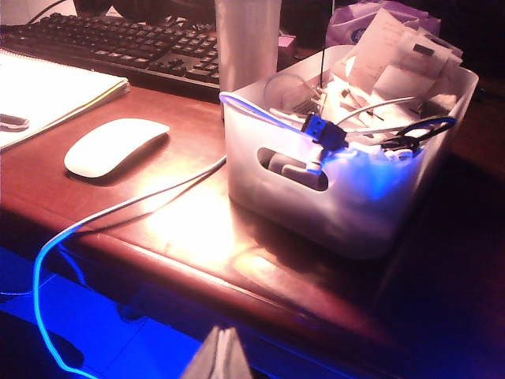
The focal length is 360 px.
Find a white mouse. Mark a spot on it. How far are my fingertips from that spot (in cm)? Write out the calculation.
Where the fingertips would meet: at (224, 334), depth ≈ 9.5 cm
White mouse: at (115, 146), depth ≈ 37.0 cm
Forward = object depth - fingertip depth = 37.0 - 9.5 = 27.5 cm
Right of the fingertips ≈ -13.8 cm
Down from the fingertips ≈ -8.3 cm
Total distance = √(forward² + right² + down²) = √(27.5² + (-13.8)² + (-8.3)²) = 31.9 cm
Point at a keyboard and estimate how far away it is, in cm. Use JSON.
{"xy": [118, 43], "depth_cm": 58.5}
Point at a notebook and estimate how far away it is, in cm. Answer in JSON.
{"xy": [47, 91], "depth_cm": 48.0}
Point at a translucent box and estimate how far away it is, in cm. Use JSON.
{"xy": [348, 197], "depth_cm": 23.4}
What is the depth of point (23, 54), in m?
0.597
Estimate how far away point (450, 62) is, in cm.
31.1
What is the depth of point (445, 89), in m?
0.336
